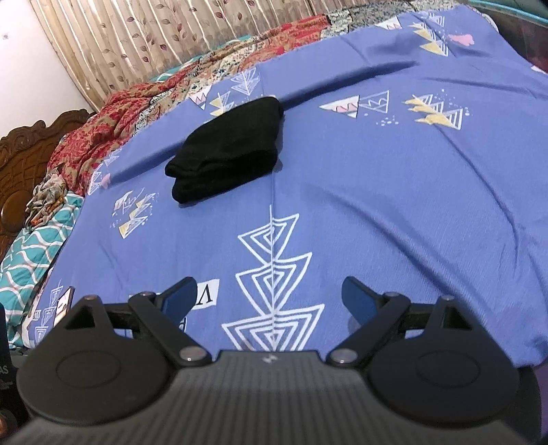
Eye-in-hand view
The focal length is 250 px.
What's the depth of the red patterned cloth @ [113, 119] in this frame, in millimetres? ~824 millimetres
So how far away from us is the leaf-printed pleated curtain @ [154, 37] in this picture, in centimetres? ~96.4 centimetres
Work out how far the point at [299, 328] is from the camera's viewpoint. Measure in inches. ~7.2 inches
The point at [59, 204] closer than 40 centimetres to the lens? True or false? False
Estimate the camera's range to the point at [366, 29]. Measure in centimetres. ~45.2 centimetres
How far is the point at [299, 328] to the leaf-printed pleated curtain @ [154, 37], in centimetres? ~140.9 centimetres
